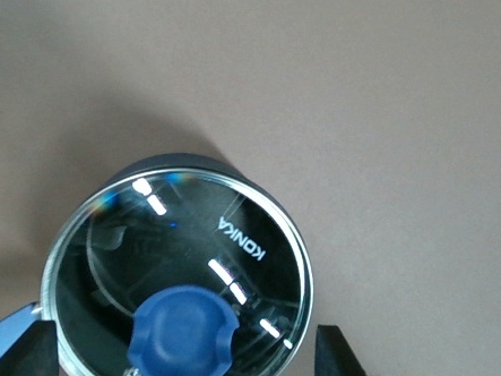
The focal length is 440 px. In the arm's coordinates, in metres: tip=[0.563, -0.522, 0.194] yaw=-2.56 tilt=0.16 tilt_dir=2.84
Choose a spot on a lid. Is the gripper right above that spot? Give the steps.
Lid: pixel (178, 289)
Where the gripper would land: (182, 285)
Gap right in the image ≈ -0.002 m
Gap up in the image ≈ -0.002 m
Image right, in the arm's axes = (cos(yaw), sin(yaw)) = (cos(-2.56), sin(-2.56)) = (-0.836, -0.549)
Image up, in the arm's axes = (-sin(yaw), cos(yaw)) = (0.549, -0.836)
Move = gap right · image right + gap up · image up = -0.002 · (-0.836, -0.549) + (-0.002) · (0.549, -0.836) = (0.001, 0.003) m
Goal = tip + move = (0.563, -0.522) + (0.001, 0.003) = (0.564, -0.519) m
Length of the move = √(0.001² + 0.003²) = 0.003 m
Lined up (within 0.02 m)? 0.003 < 0.02, so yes
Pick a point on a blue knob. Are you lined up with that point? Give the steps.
Blue knob: pixel (184, 325)
Where the gripper would land: (182, 285)
Gap right in the image ≈ 0.000 m
Gap up in the image ≈ -0.025 m
Image right, in the arm's axes = (cos(yaw), sin(yaw)) = (cos(-2.56), sin(-2.56)) = (-0.836, -0.549)
Image up, in the arm's axes = (-sin(yaw), cos(yaw)) = (0.549, -0.836)
Move = gap right · image right + gap up · image up = 0.000 · (-0.836, -0.549) + (-0.025) · (0.549, -0.836) = (-0.014, 0.021) m
Goal = tip + move = (0.563, -0.522) + (-0.014, 0.021) = (0.549, -0.501) m
Length of the move = √((-0.014)² + 0.021²) = 0.025 m
Lined up (within 0.02 m)? 0.025 ≥ 0.02, so no
